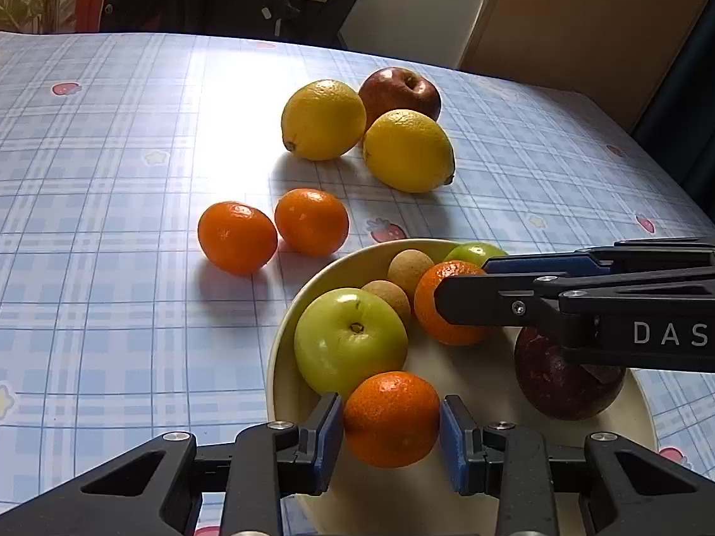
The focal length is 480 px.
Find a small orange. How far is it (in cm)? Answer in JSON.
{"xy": [392, 413], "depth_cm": 13.7}
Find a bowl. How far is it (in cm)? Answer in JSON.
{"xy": [414, 501], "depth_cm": 18.2}
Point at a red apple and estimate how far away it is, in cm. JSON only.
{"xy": [564, 390], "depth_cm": 19.5}
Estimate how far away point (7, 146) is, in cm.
24.5
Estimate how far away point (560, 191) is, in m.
0.41
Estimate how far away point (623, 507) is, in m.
0.06
